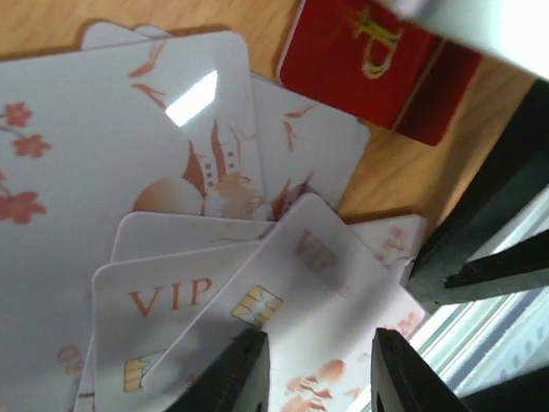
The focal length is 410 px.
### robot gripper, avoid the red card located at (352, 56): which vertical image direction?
Down

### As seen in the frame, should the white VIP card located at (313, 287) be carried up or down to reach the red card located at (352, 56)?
Up

